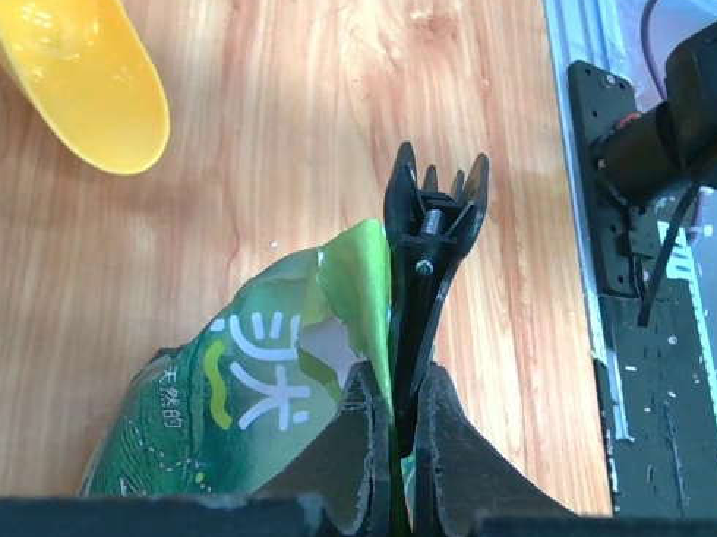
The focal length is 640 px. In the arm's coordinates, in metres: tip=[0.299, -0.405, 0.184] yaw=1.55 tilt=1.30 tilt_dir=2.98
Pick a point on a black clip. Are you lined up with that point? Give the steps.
Black clip: pixel (435, 218)
Spot straight below the gripper: (229, 463)
Gap right in the picture ≈ 0.000 m
Gap up in the picture ≈ 0.036 m
Picture right, in the arm's axes = (cos(yaw), sin(yaw)) = (cos(1.55), sin(1.55)) = (0.021, 1.000)
Picture up, in the arm's axes = (-sin(yaw), cos(yaw)) = (-1.000, 0.021)
Move = gap right × picture right + gap up × picture up = 0.000 × (0.021, 1.000) + 0.036 × (-1.000, 0.021) = (-0.036, 0.001) m
Target = tip + move = (0.299, -0.405) + (-0.036, 0.001) = (0.263, -0.404) m
Distance to move = √((-0.036)² + 0.001²) = 0.036 m
Lined up (within 0.02 m)? 0.036 ≥ 0.02, so no
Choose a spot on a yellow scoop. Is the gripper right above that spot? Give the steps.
Yellow scoop: pixel (54, 31)
Spot straight below the gripper: (229, 463)
Gap right in the picture ≈ -0.110 m
Gap up in the picture ≈ 0.184 m
Picture right, in the arm's axes = (cos(yaw), sin(yaw)) = (cos(1.55), sin(1.55)) = (0.021, 1.000)
Picture up, in the arm's axes = (-sin(yaw), cos(yaw)) = (-1.000, 0.021)
Move = gap right × picture right + gap up × picture up = -0.110 × (0.021, 1.000) + 0.184 × (-1.000, 0.021) = (-0.186, -0.106) m
Target = tip + move = (0.299, -0.405) + (-0.186, -0.106) = (0.113, -0.511) m
Distance to move = √((-0.186)² + (-0.106)²) = 0.214 m
Lined up (within 0.02 m)? 0.214 ≥ 0.02, so no
